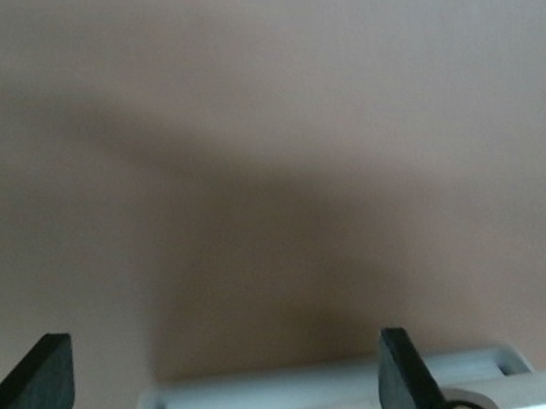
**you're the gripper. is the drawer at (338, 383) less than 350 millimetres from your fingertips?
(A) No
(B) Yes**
B

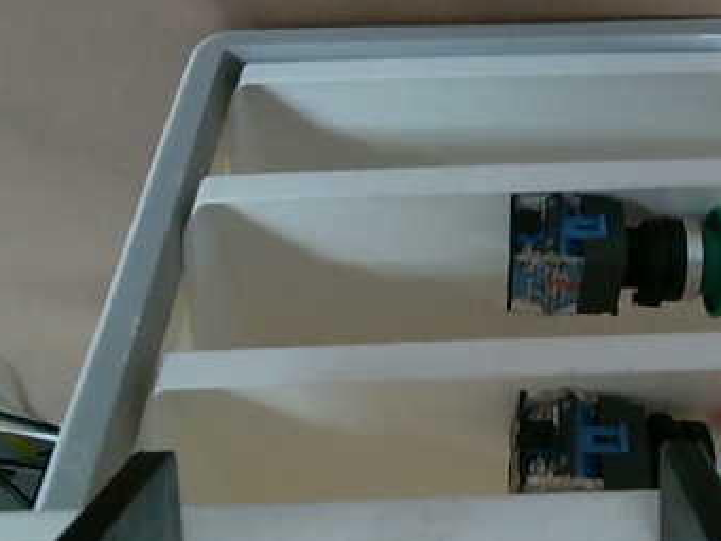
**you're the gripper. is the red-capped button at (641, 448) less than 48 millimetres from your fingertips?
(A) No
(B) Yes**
A

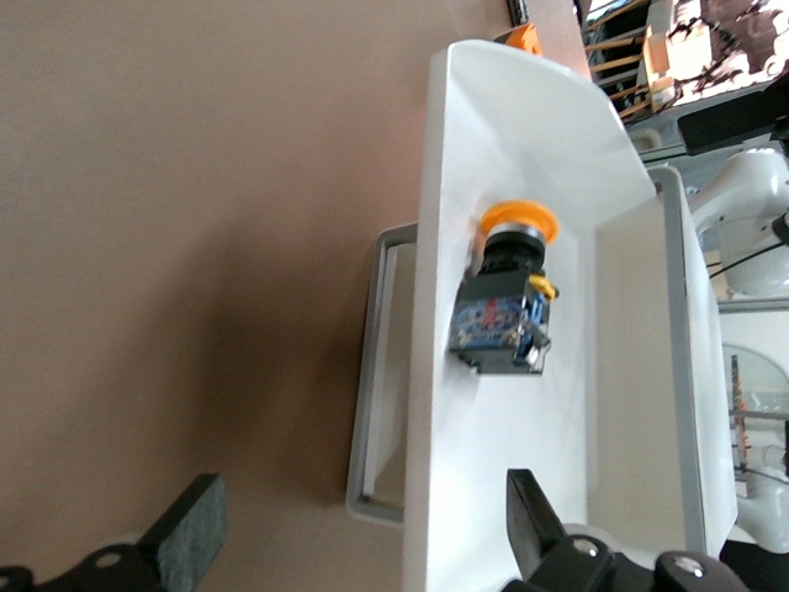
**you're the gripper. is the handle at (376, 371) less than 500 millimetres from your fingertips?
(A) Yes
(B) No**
A

